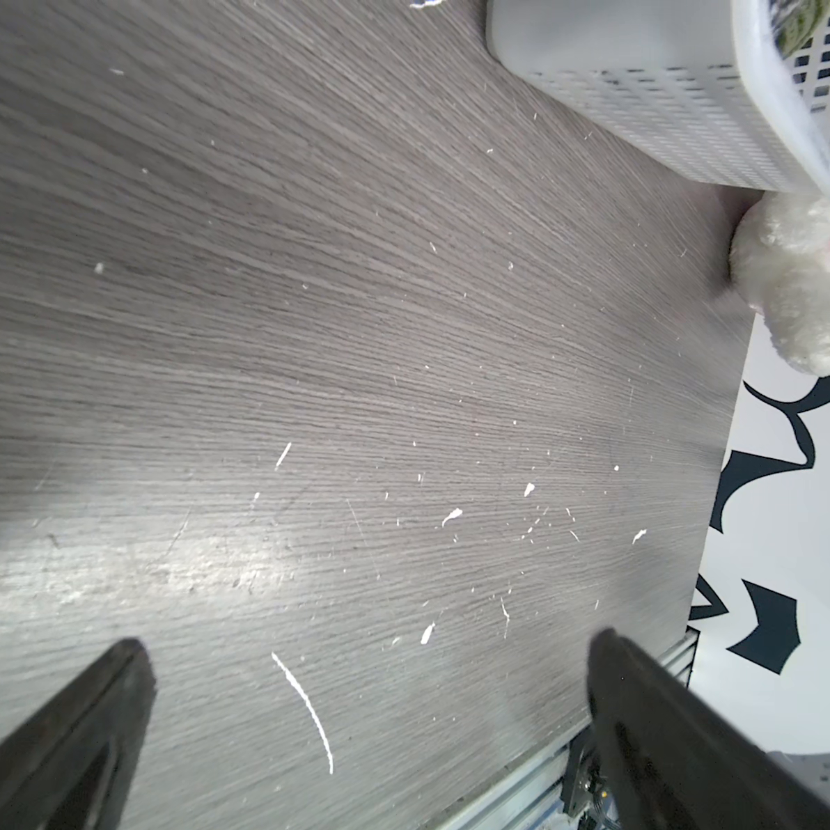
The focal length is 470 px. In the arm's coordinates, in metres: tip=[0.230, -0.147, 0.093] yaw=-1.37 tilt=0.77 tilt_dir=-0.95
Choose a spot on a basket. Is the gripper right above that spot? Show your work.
Basket: pixel (674, 71)
Where the gripper would land: (199, 535)
Gap right in the picture: about 0.155 m
Gap up in the picture: about 0.148 m
Picture right, in the arm's axes = (cos(yaw), sin(yaw)) = (cos(-1.37), sin(-1.37)) = (0.199, -0.980)
Picture up, in the arm's axes = (-sin(yaw), cos(yaw)) = (0.980, 0.199)
Move = gap right * picture right + gap up * picture up = 0.155 * (0.199, -0.980) + 0.148 * (0.980, 0.199) = (0.176, -0.122) m
Target = tip + move = (0.230, -0.147) + (0.176, -0.122) = (0.406, -0.269) m
Distance to move = sqrt(0.176^2 + (-0.122)^2) = 0.214 m
Lined up (within 0.02 m)? 0.214 >= 0.02, so no
